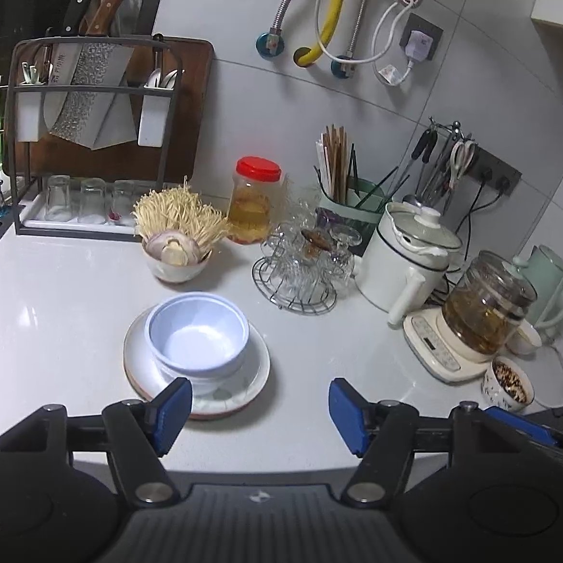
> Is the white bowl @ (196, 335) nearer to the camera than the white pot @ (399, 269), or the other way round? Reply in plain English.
The white bowl is closer to the camera.
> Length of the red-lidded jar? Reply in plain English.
Best guess, 183 millimeters.
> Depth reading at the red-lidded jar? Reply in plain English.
Approximately 715 millimeters.
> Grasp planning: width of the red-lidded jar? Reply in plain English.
Roughly 99 millimeters.
